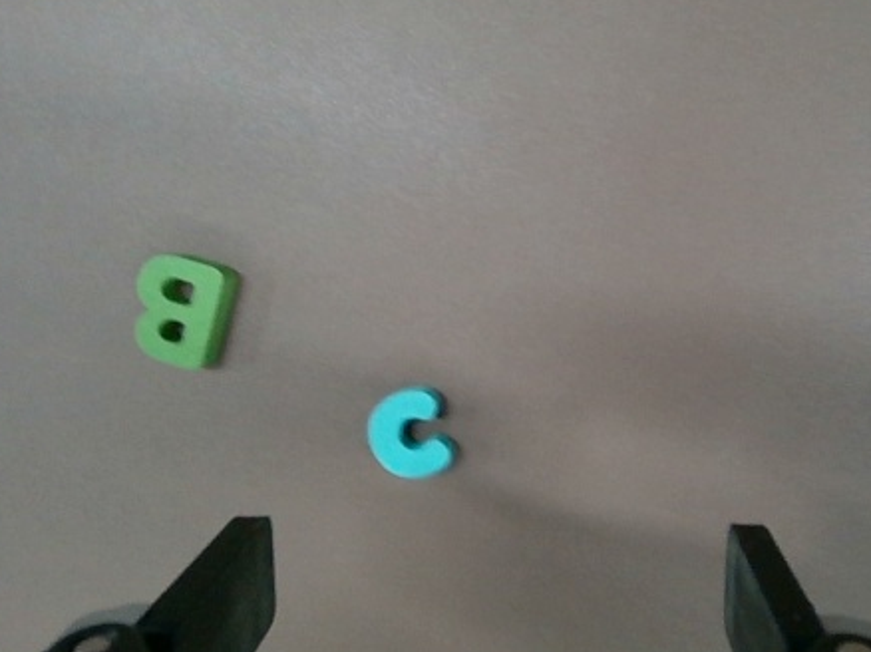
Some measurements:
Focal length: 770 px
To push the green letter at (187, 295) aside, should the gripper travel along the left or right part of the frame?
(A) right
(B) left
(B) left
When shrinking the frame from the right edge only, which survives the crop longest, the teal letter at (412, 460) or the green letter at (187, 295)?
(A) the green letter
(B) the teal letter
(A) the green letter
